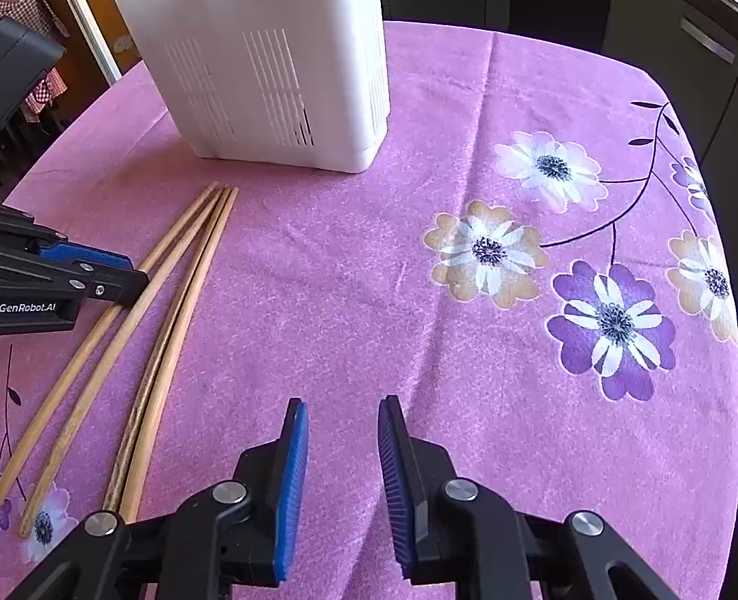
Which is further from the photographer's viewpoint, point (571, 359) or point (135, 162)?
point (135, 162)

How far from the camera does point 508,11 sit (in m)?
1.187

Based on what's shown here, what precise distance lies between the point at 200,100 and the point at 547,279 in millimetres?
216

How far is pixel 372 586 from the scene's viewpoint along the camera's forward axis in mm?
128

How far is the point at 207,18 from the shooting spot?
161 millimetres

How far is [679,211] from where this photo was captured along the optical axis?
8.17 inches

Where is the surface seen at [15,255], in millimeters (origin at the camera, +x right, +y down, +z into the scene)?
(-135, -19, 119)

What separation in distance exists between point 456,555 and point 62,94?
1.612 m

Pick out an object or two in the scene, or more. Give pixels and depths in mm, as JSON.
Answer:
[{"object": "round table", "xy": [511, 88], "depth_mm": 282}, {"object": "chopsticks", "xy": [178, 286], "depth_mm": 209}, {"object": "holder", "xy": [266, 47], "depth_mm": 172}]

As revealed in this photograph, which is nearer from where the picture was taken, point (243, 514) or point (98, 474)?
point (243, 514)

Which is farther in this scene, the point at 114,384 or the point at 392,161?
the point at 392,161

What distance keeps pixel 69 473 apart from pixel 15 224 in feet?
0.418

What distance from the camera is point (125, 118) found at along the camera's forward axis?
1.069ft

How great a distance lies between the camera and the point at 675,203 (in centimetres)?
21.2

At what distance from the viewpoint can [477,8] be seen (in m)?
1.394

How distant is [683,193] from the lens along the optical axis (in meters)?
0.215

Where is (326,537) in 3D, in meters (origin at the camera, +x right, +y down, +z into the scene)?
(-0.015, 0.089, 0.140)

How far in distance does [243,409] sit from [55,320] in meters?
0.087
